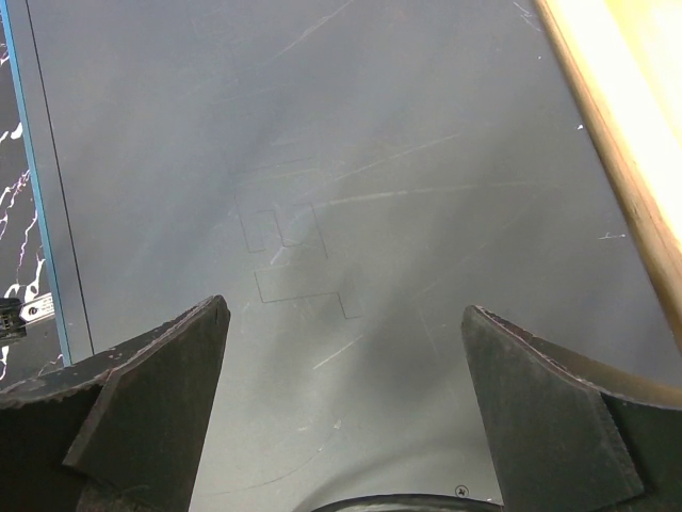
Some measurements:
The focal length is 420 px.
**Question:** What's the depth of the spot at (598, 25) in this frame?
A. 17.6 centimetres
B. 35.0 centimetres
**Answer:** A

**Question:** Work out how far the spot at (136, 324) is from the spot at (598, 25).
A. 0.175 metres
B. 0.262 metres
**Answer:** B

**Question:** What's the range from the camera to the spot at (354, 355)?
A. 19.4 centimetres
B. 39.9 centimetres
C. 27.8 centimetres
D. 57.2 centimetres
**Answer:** A

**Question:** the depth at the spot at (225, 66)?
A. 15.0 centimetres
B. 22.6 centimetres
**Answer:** B

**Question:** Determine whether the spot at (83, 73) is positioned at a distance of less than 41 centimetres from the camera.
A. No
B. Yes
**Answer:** B

